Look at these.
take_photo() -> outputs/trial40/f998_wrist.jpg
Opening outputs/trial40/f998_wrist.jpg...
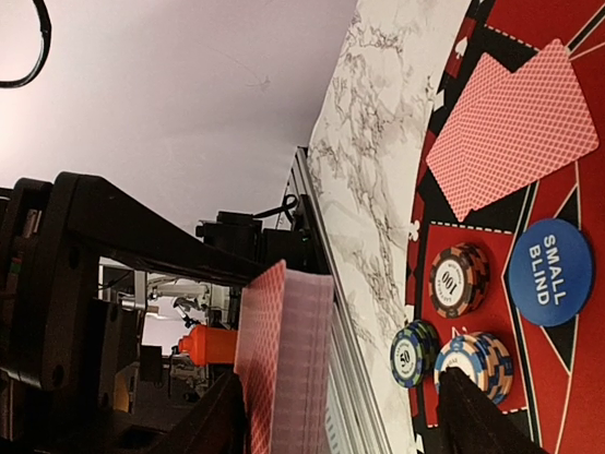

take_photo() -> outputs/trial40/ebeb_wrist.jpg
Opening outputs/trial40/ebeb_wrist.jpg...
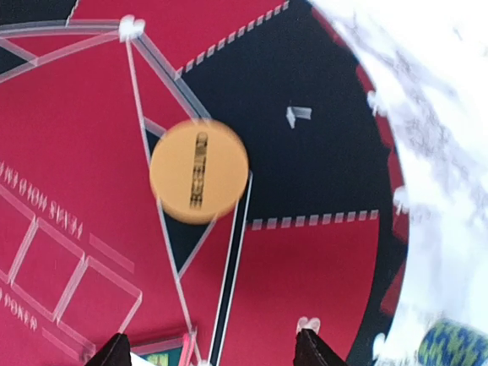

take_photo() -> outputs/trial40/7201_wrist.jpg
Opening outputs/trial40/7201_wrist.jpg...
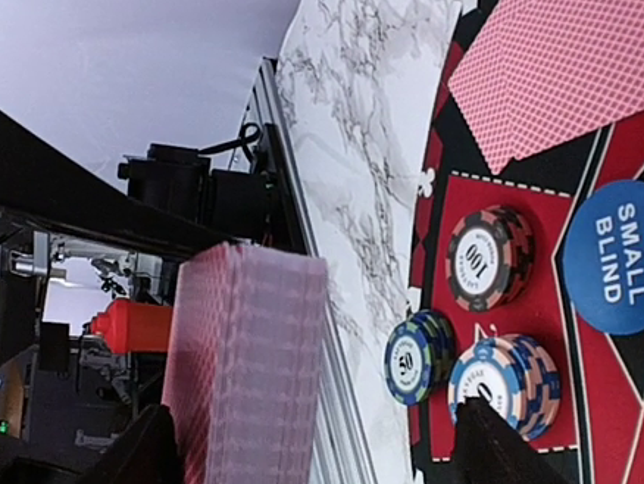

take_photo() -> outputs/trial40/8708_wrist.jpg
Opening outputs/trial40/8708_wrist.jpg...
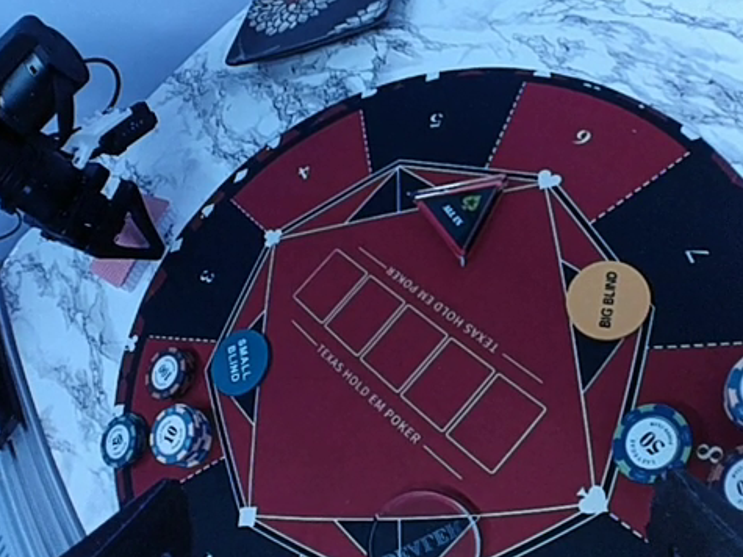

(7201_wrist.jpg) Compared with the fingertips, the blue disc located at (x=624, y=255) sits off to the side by 3.8 in to the right.
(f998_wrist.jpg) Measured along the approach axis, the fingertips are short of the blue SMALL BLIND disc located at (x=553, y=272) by 2.2 in.
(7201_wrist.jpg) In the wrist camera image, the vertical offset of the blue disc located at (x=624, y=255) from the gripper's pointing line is 0.2 in up.
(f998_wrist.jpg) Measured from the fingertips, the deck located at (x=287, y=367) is 1.0 in away.
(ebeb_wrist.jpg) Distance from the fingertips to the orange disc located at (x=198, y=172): 3.3 in.
